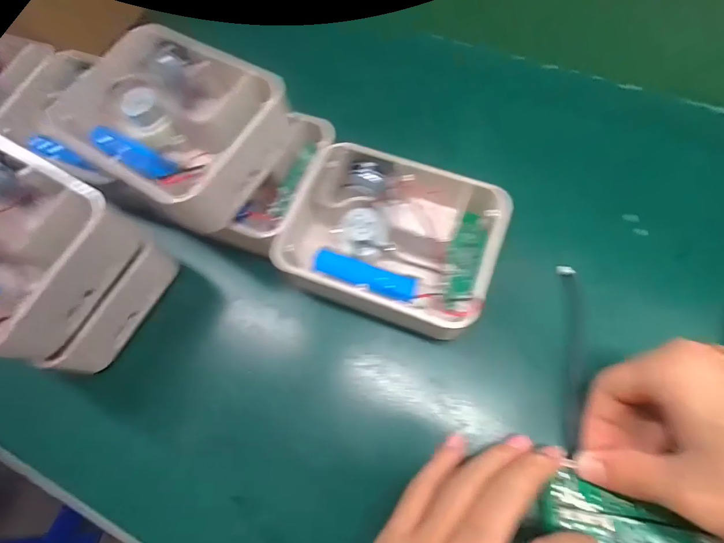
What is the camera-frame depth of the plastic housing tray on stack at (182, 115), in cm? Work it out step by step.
Edges: (99, 59), (262, 180)
True span across the view ≈ 13.0 cm
Apparent span = √((262 - 99)² + (180 - 59)²) = 203 px
Focal length ≈ 390 px
Distance = focal length × true span / apparent span = 390 × 13.0 / 203 = 25.0 cm
